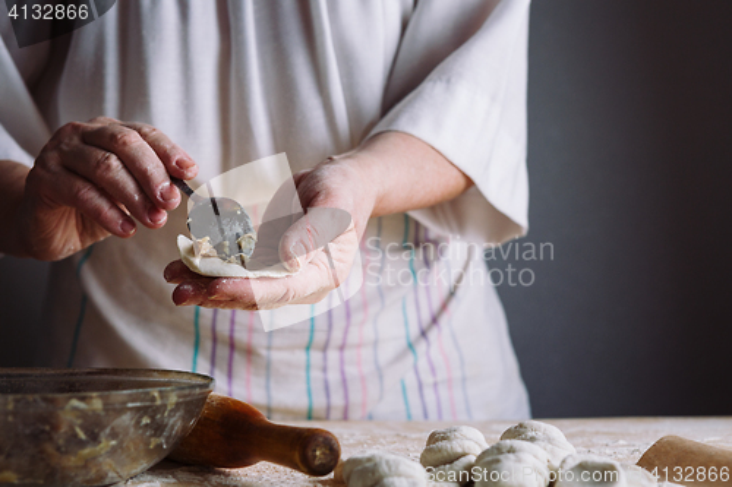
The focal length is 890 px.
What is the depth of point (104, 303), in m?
0.933
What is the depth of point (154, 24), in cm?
91.2
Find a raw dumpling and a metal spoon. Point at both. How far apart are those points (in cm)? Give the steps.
Raw dumpling: pixel (220, 265), depth ≈ 70.2 cm
Metal spoon: pixel (220, 223), depth ≈ 73.7 cm
Offset across the image ≈ 3.5 cm
Depth offset = 73.7 − 70.2 = 3.5 cm
Distance = √(offset across the image² + depth offset²) = √(3.5² + 3.5²) = 4.9 cm
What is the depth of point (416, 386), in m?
0.977
